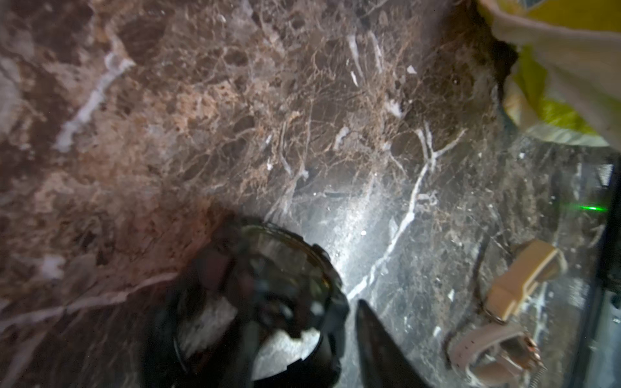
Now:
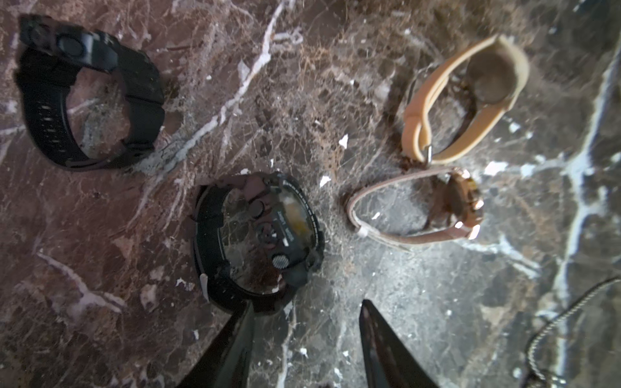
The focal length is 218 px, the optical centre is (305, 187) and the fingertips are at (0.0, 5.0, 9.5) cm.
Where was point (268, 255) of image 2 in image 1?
out of view
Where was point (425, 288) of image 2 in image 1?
out of view
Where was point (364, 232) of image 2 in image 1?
[473, 383]
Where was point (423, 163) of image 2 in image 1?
[504, 322]
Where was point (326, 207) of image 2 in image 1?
[435, 354]
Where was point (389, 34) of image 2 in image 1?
[482, 206]
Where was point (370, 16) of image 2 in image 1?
[475, 189]
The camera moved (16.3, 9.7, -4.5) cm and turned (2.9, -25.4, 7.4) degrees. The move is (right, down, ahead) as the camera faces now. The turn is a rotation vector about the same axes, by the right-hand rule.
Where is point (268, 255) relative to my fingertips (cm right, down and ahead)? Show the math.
Match in image 1: out of view, so can't triangulate
Estimated depth: about 10.0 cm
Right of the camera: about -1.7 cm
Down from the camera: about 2.9 cm
From the fingertips = (right, down, depth) - fingertips = (-1.7, 2.9, 10.0) - (0.0, 5.0, 9.5) = (-1.7, -2.1, 0.5) cm
Is that point where the fingertips would close? maybe
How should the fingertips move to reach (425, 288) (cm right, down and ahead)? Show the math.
Match in image 1: out of view, so can't triangulate
Estimated depth: about 14.0 cm
Right of the camera: about 7.7 cm
Down from the camera: about 6.1 cm
From the fingertips = (right, down, depth) - fingertips = (7.7, 6.1, 14.0) - (0.0, 5.0, 9.5) = (7.7, 1.1, 4.5) cm
Is that point where the fingertips would close? no
